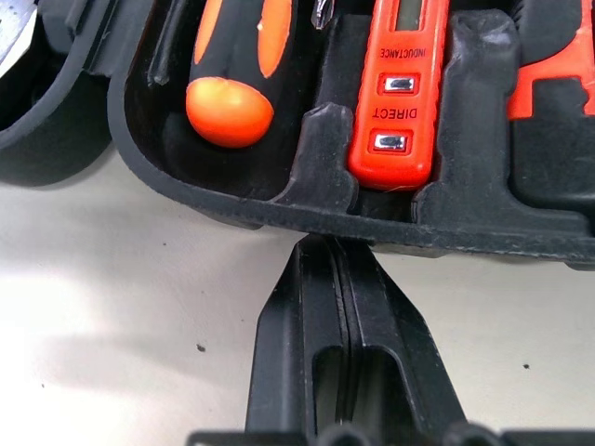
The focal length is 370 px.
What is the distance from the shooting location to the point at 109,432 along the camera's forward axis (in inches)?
3.94

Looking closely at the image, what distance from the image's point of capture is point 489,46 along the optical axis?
0.287 feet

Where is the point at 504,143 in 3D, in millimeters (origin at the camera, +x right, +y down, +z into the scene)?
(46, -18, 81)

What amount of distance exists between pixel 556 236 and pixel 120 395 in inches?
4.55

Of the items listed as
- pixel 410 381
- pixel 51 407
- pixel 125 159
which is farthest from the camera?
pixel 51 407

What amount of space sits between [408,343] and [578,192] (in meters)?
0.050

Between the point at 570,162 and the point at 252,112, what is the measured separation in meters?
0.074

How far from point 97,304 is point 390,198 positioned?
90mm

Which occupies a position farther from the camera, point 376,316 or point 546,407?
point 546,407

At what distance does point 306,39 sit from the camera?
0.353ft

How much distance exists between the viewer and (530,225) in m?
0.075

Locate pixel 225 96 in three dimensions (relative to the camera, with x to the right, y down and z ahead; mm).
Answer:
(-18, -33, 92)

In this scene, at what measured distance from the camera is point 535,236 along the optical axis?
0.070 metres

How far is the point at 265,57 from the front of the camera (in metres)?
0.096

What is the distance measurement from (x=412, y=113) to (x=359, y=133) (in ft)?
0.043

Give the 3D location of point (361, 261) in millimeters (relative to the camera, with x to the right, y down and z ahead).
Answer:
(15, 8, 83)

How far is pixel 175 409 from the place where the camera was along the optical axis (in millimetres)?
101

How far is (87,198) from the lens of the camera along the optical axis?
0.118m

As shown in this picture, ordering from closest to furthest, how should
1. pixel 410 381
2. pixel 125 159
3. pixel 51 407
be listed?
pixel 410 381 → pixel 125 159 → pixel 51 407

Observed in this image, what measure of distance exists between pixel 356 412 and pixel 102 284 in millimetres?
85

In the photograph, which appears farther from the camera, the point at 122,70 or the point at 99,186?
the point at 99,186

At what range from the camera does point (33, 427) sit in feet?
0.327

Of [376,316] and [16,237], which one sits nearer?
[376,316]
